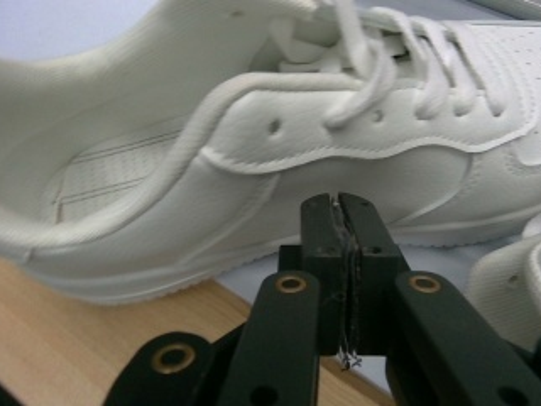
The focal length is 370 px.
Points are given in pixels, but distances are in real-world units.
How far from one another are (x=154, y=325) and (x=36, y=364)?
58 mm

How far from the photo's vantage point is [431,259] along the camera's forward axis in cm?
17.0

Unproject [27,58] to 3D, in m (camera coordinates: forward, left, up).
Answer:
(0.253, 0.158, 0.095)

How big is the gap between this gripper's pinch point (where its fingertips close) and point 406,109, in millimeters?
40

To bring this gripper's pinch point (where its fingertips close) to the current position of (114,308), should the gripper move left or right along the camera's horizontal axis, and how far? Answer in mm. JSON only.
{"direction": "left", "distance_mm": 96}

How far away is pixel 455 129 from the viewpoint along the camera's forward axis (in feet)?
0.37

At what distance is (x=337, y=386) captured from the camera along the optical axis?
156 mm

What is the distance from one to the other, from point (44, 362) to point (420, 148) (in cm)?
19.5

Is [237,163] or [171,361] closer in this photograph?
[171,361]

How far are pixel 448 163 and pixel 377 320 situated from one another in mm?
80

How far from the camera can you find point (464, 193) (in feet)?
0.45

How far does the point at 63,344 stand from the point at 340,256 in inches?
6.64

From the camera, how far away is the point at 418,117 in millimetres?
105

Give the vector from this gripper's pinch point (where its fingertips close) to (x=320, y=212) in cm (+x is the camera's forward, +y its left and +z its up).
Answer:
(-1.5, 0.5, 0.4)

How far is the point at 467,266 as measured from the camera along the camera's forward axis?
6.55 inches

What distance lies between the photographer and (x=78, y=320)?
19.1 centimetres

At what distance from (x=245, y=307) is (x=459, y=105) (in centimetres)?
12.9

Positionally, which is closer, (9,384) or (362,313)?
(362,313)

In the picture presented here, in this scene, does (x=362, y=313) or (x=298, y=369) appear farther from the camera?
(x=362, y=313)

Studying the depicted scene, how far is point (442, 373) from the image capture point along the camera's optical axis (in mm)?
50

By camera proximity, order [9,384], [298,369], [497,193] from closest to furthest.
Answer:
1. [298,369]
2. [497,193]
3. [9,384]

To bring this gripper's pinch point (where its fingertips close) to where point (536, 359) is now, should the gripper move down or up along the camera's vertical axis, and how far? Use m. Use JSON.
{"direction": "down", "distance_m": 0.018}

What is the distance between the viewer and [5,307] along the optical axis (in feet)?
0.66

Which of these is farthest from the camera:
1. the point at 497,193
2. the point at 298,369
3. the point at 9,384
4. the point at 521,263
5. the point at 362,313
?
the point at 9,384

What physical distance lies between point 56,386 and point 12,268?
71 millimetres

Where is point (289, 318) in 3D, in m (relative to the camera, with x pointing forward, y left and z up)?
(0.061, -0.003, -0.019)

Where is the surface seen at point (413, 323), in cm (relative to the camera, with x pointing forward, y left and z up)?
(6.0, -2.4, -2.0)
